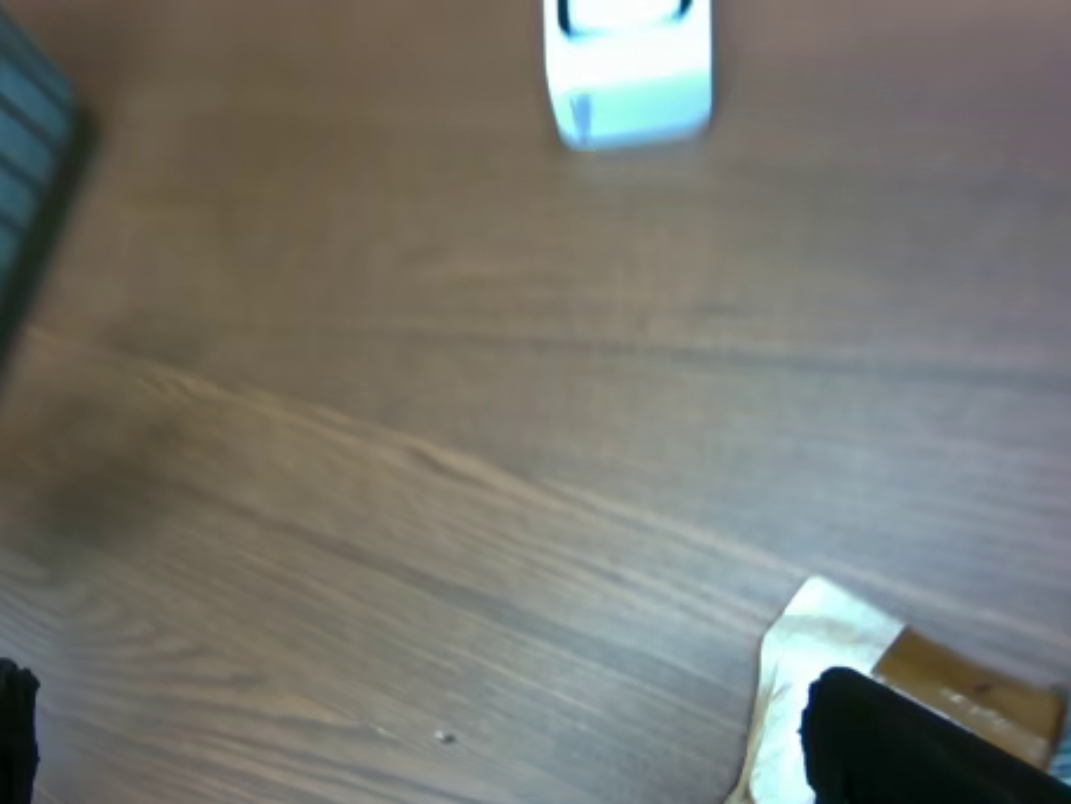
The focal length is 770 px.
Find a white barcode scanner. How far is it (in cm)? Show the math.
Pixel: (625, 46)
Opposite edges: (548, 76), (709, 71)
Size in the image = √((709 - 548)² + (76 - 71)²) = 161 px
Physical size ≈ 8.5 cm
Depth = focal length · physical size / size in the image = 770 · 8.5 / 161 = 40.7 cm
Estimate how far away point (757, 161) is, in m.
0.429
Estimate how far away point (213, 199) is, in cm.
56.8
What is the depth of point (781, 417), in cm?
38.9
